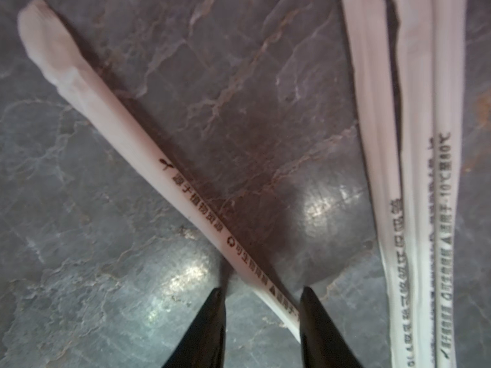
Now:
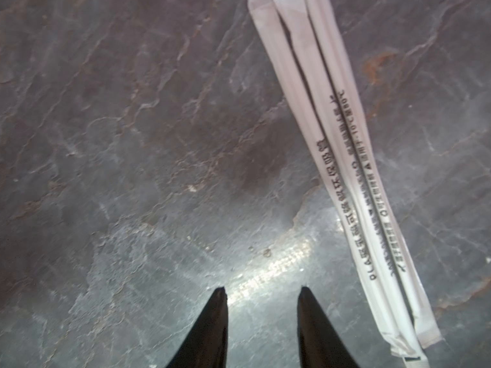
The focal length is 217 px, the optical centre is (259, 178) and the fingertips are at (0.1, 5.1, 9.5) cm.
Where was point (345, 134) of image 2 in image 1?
[433, 195]
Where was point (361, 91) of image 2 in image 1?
[464, 135]
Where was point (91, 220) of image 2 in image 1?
[11, 262]
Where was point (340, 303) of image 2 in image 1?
out of view
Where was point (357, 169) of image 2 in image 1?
[433, 242]
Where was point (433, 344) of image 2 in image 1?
out of view
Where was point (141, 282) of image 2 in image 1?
[94, 348]
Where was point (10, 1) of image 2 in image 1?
out of view
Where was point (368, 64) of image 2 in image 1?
[484, 98]
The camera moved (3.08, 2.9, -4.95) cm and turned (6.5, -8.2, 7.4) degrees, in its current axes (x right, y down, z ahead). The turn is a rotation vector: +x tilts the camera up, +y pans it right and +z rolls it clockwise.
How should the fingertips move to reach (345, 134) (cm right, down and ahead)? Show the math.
Same point in image 1: (433, 195)
Lens distortion: small
Corrected for the turn = (433, 195) rotated by (-6.5, 8.2, -7.4) degrees = (496, 196)
Parallax in x = 496 - 345 = 151 px
Pixels from centre = 496 - 259 = 237 px
Depth = (focal length * move right - pixels from centre * move ahead) / parallax = (217 * 3.08 - 237 * (-4.95)) / 151 = (668.36 - (-1173.15)) / 151 = 1841.51 / 151 = 12.2 cm
Right of the camera ≈ 4.9 cm
Down from the camera ≈ -2.3 cm
Offset = (right, down, depth) - fingertips = (4.9, -2.3, 12.2) - (0.1, 5.1, 9.5) = (4.8, -7.4, 2.7) cm
If I closed now, would that point be between the fingertips? no
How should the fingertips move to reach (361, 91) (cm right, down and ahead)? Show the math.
Same point in image 1: (464, 135)
Lens distortion: small
Corrected for the turn = (464, 135) rotated by (-6.5, 8.2, -7.4) degrees = (518, 124)
Parallax in x = 518 - 361 = 157 px
Pixels from centre = 518 - 259 = 259 px
Depth = (focal length * move right - pixels from centre * move ahead) / parallax = (217 * 3.08 - 259 * (-4.95)) / 157 = (668.36 - (-1282.05)) / 157 = 1950.41 / 157 = 12.4 cm
Right of the camera ≈ 5.8 cm
Down from the camera ≈ -4.6 cm
Offset = (right, down, depth) - fingertips = (5.8, -4.6, 12.4) - (0.1, 5.1, 9.5) = (5.7, -9.7, 2.9) cm
If I closed now, would that point be between the fingertips? no
